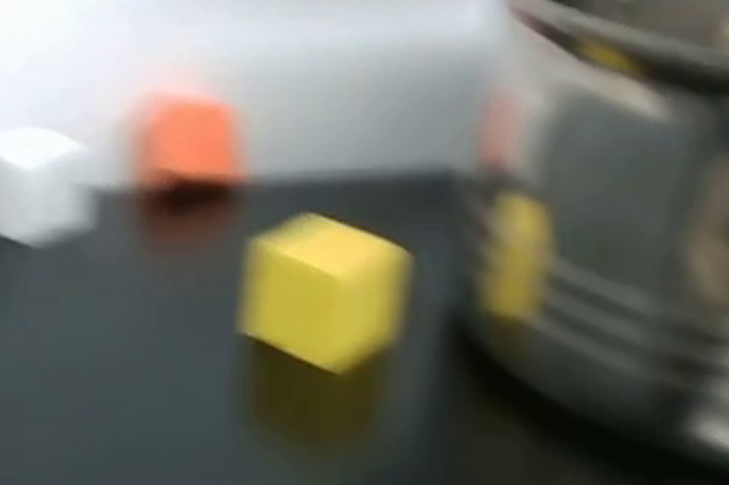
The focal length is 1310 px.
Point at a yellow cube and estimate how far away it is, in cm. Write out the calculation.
Pixel: (327, 283)
Opposite edges: (299, 357), (346, 226)
Span in the image = √((346 − 299)² + (357 − 226)²) = 139 px
Actual span ≈ 5.0 cm
Distance = focal length × actual span ÷ span in the image = 1310 × 5.0 ÷ 139 = 47.1 cm
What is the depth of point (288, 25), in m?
0.583
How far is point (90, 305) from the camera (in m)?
0.477
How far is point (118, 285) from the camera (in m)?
0.493
